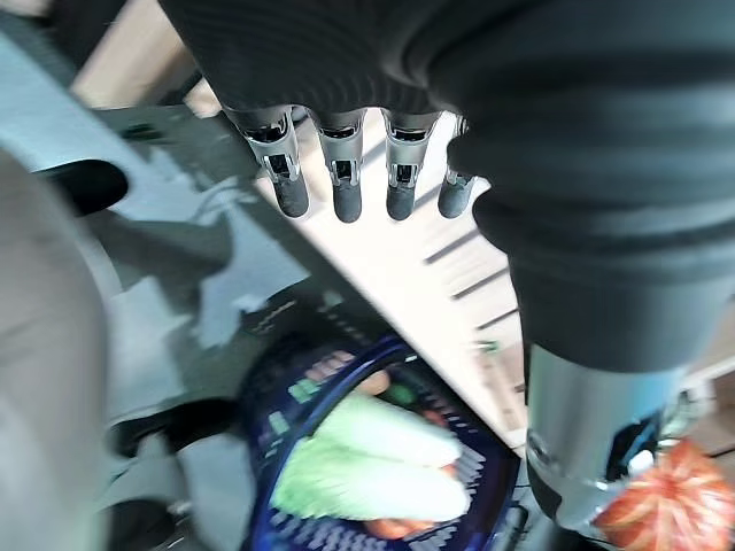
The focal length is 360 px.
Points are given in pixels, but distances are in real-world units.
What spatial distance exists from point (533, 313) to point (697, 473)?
2.437ft

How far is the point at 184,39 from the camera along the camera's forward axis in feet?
0.244

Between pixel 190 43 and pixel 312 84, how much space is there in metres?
0.026

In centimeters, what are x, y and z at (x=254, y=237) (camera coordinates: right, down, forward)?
(-23.5, -11.6, 69.9)

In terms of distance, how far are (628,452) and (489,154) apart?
83 mm

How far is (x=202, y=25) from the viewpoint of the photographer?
0.069m

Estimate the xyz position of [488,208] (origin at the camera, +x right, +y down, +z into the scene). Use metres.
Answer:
(0.023, -0.018, 0.072)

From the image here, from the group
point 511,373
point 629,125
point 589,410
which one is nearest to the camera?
point 629,125

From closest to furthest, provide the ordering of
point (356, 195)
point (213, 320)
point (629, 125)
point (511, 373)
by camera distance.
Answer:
point (629, 125) < point (356, 195) < point (511, 373) < point (213, 320)

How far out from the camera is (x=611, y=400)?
8.0cm

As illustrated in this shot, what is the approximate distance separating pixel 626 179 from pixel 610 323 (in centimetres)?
2.7

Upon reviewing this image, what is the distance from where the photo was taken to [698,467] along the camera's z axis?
0.573 meters

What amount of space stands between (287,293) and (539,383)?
70.3cm

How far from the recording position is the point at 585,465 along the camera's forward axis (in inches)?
3.79

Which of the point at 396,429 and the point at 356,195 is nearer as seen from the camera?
the point at 356,195

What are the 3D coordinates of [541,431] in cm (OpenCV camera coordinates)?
(4.7, 3.8, 10.2)

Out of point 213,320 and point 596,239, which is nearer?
point 596,239

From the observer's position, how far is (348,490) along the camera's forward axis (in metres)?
0.509

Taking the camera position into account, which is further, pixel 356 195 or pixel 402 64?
pixel 356 195

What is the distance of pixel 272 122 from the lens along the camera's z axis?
4.54 inches

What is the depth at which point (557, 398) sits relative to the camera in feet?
0.289

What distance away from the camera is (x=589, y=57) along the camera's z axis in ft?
0.155
